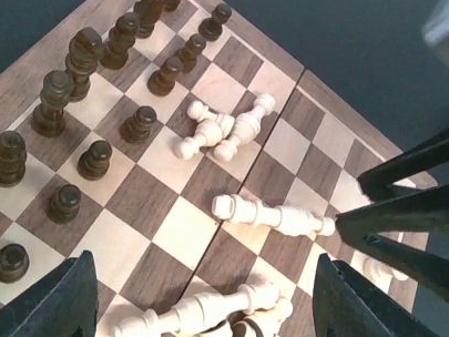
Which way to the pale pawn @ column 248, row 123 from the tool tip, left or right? The pale pawn @ column 248, row 123 is positioned to the gripper's right.
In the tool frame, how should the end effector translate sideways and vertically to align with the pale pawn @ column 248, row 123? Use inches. To center the pale pawn @ column 248, row 123 on the tool axis, the gripper moves 0.9 in to the right and 1.5 in down.
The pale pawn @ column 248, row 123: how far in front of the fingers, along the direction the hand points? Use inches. Ignoring sideways offset, the pale pawn @ column 248, row 123 is ahead of the fingertips along the approach axis by 6.6 in.
